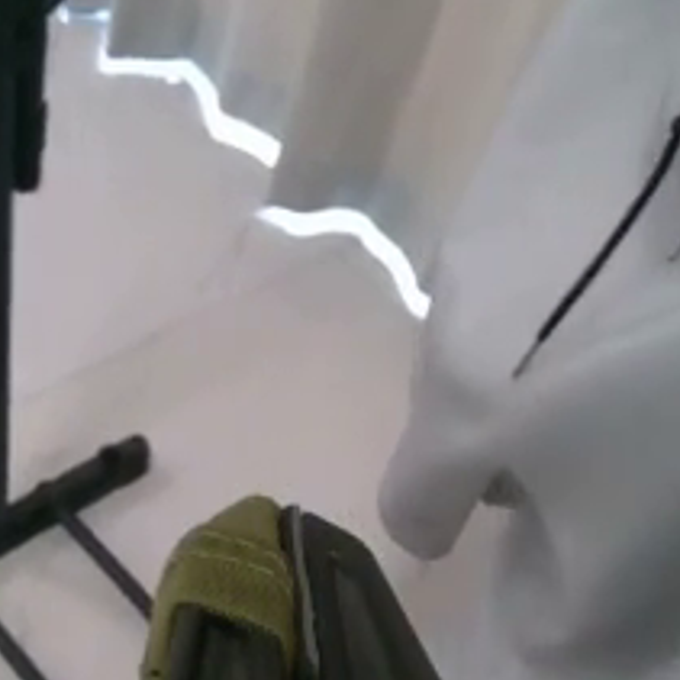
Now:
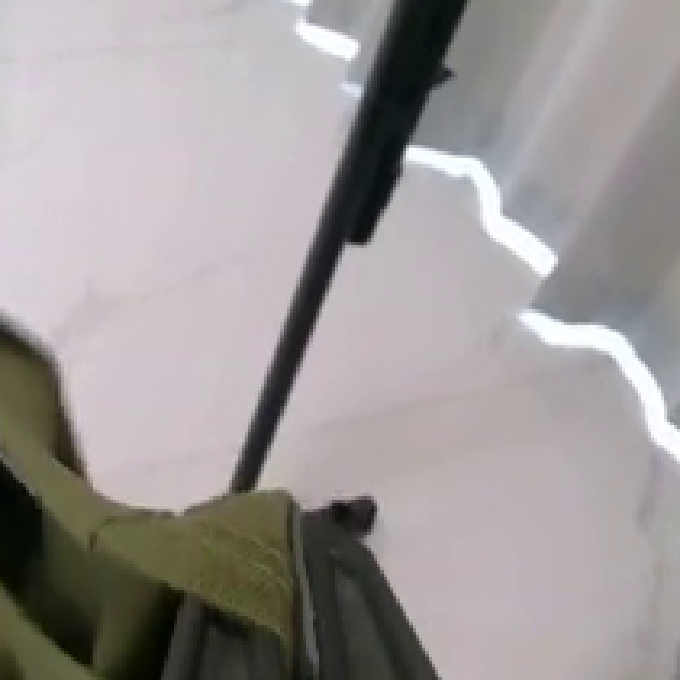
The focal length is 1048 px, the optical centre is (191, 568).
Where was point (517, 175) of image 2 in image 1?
[226, 71]
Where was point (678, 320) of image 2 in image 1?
[408, 189]
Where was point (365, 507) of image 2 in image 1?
[136, 447]
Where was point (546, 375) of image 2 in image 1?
[297, 269]
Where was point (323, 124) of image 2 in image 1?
hidden
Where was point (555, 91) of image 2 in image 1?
out of view
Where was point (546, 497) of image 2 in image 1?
[317, 393]
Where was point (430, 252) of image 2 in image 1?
[157, 168]
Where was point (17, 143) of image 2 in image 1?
out of view
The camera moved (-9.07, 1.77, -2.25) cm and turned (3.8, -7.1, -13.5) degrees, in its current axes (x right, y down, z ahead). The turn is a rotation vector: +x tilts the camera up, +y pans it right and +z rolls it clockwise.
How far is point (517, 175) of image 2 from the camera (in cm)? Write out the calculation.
Match in image 1: (226, 71)
Lens distortion: small
With the camera's turn undone = (226, 71) rotated by (-3.8, 7.1, 13.5) degrees = (460, 182)
Shift in x = 460 - 517 = -57 px
Pixels from centre = 460 - 191 = 269 px
Depth = (focal length * move right - pixels from centre * move ahead) / shift = (1048 * (-9.07) - 269 * (-2.25)) / (-57) = (-9505.36 - (-605.25)) / (-57) = -8900.11 / (-57) = 156.1 cm
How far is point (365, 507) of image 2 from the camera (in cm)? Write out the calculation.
Match in image 1: (136, 447)
Lens distortion: small
With the camera's turn undone = (136, 447) rotated by (-3.8, 7.1, 13.5) degrees = (286, 522)
Shift in x = 286 - 365 = -79 px
Pixels from centre = 286 - 191 = 95 px
Depth = (focal length * move right - pixels from centre * move ahead) / shift = (1048 * (-9.07) - 95 * (-2.25)) / (-79) = (-9505.36 - (-213.75)) / (-79) = -9291.61 / (-79) = 117.6 cm
